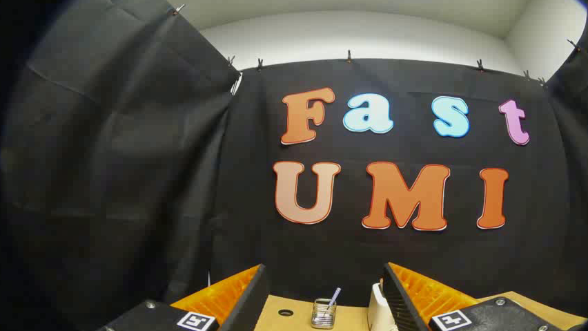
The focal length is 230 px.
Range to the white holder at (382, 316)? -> Depth: 458 millimeters.
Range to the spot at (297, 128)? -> Depth: 1077 millimeters.
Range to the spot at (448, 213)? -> Depth: 734 millimeters.
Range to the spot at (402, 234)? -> Depth: 770 millimeters.
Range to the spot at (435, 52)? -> Depth: 1510 millimeters.
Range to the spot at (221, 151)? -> Depth: 1132 millimeters.
